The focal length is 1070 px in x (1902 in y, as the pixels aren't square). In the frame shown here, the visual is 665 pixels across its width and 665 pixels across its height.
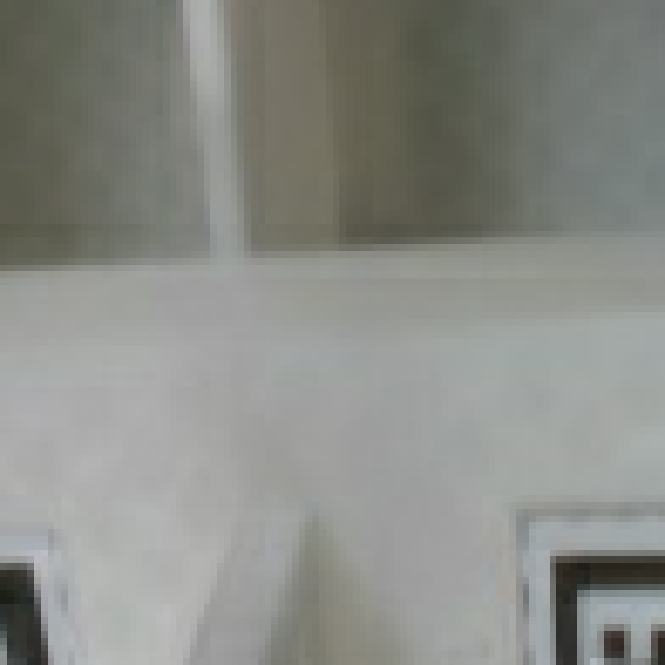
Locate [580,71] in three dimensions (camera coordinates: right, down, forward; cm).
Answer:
(3.5, -2.1, 15.0)

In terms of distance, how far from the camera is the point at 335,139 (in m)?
0.159

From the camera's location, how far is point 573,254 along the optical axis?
102mm

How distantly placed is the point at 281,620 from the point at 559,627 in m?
0.028

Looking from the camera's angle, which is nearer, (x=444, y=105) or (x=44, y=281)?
(x=44, y=281)

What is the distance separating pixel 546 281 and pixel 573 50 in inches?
2.14

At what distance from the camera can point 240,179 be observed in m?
0.118

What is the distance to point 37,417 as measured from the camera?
0.372 ft

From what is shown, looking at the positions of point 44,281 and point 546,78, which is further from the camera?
point 546,78

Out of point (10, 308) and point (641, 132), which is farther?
point (641, 132)

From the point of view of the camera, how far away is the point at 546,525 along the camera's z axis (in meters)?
0.103

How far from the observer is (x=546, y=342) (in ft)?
0.324

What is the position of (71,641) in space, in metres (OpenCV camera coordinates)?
(-0.027, 0.018, 0.119)

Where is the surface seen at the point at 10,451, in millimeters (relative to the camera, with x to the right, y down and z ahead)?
(-32, 7, 115)

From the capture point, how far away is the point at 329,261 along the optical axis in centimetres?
10.9

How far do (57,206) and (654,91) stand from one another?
0.091 m

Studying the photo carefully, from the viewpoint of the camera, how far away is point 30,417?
0.114 m

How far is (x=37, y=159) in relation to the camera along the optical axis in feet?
0.563

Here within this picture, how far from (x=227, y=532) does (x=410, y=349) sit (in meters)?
0.023
